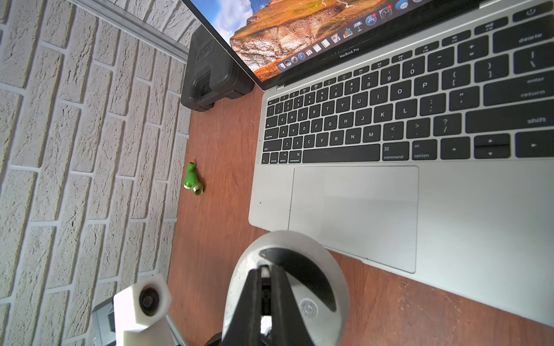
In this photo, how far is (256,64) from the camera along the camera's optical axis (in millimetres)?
285

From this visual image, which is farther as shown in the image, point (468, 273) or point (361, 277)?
point (361, 277)

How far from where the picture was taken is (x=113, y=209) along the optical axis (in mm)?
524

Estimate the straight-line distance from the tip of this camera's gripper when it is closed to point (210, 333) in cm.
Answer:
36.8

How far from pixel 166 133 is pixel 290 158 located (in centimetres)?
49.7

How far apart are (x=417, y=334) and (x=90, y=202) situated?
0.66m

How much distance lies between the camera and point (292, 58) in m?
0.26

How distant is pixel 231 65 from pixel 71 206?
1.642 feet

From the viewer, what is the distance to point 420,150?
0.554ft

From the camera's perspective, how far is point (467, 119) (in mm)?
151

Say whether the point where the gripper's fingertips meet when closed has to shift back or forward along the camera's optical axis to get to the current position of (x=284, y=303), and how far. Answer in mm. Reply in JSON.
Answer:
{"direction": "back", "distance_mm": 25}

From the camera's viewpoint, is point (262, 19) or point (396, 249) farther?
point (262, 19)

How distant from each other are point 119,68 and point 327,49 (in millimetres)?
579

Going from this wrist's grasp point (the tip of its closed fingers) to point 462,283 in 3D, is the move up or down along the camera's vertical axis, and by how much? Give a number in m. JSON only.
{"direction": "down", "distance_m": 0.026}

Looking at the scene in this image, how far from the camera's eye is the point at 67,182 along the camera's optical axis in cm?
46.4

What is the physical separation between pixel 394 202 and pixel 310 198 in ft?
0.30

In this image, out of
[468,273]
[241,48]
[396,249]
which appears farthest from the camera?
[241,48]

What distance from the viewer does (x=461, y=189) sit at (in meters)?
0.15

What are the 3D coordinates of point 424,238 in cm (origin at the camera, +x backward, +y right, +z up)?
(-15.9, 12.9, -5.2)

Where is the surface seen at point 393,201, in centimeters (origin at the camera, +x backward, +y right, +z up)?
(-17.8, 11.6, -2.8)

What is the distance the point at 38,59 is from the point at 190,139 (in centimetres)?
35.3

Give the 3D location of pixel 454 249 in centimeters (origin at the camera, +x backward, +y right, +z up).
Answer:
(-14.6, 14.1, -5.6)

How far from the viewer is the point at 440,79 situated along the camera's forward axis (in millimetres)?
167

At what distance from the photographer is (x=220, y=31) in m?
0.26

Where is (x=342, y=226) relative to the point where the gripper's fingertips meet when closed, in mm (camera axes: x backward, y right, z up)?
(-114, 80, -7)

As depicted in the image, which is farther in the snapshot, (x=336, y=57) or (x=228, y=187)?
(x=228, y=187)

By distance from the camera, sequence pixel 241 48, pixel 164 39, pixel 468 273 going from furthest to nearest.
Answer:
pixel 164 39 → pixel 241 48 → pixel 468 273
